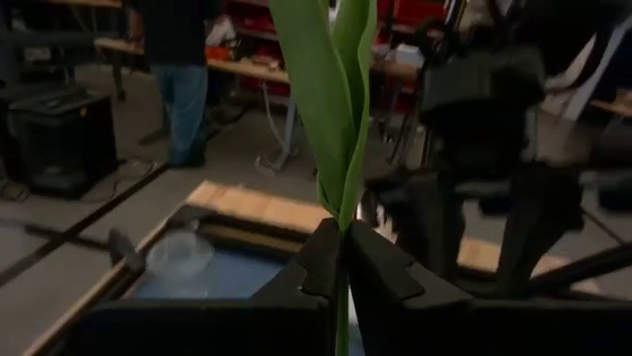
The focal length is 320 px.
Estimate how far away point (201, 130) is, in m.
2.464
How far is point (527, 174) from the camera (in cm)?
18.9
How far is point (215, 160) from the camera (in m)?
2.620
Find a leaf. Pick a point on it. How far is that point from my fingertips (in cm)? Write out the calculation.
Where the fingertips would meet: at (347, 236), depth ~ 11.0 cm
Leaf: at (310, 54), depth ~ 9.3 cm
Forward = object depth - fingertip depth = 9.3 - 11.0 = -1.7 cm
Right of the fingertips ~ -1.2 cm
Down from the fingertips ~ -5.6 cm
Distance = sqrt(forward**2 + right**2 + down**2) = sqrt((-1.7)**2 + (-1.2)**2 + (-5.6)**2) = 6.0 cm
